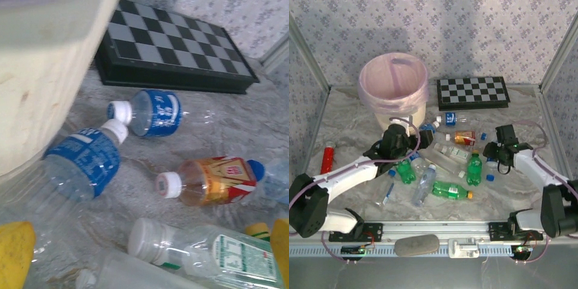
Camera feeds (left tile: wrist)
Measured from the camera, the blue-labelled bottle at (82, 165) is 0.208 m away.
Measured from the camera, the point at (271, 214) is 0.375 m away.
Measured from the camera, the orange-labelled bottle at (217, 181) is 0.279 m away.
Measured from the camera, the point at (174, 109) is 0.304 m away.
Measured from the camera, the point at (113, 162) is 0.232 m away.
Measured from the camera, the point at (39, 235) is 0.223 m away.
